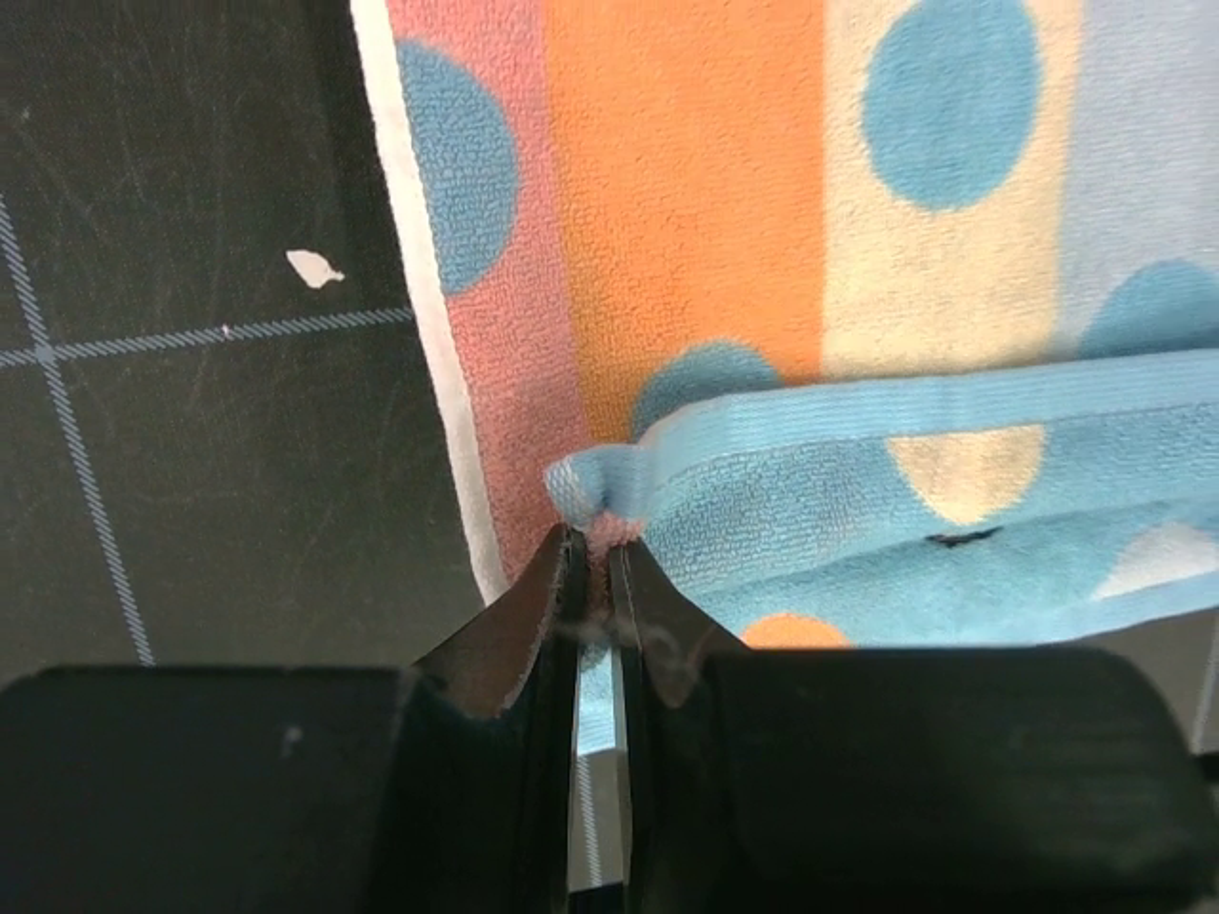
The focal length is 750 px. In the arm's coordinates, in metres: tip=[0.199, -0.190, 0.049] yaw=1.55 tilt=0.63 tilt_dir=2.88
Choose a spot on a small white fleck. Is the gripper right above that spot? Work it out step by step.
Small white fleck: pixel (315, 269)
Spot straight below the gripper: (569, 494)
Error right in the image ≈ -0.056 m
Error up in the image ≈ 0.054 m
Image right, in the arm's axes = (cos(yaw), sin(yaw)) = (cos(1.55), sin(1.55)) = (0.021, 1.000)
Image up, in the arm's axes = (-sin(yaw), cos(yaw)) = (-1.000, 0.021)
Move = error right * image right + error up * image up = -0.056 * (0.021, 1.000) + 0.054 * (-1.000, 0.021) = (-0.055, -0.055) m
New position = tip + move = (0.199, -0.190) + (-0.055, -0.055) = (0.144, -0.245) m
Length of the move = sqrt((-0.055)^2 + (-0.055)^2) = 0.078 m
Lined up (within 0.02 m)? 0.078 >= 0.02, so no
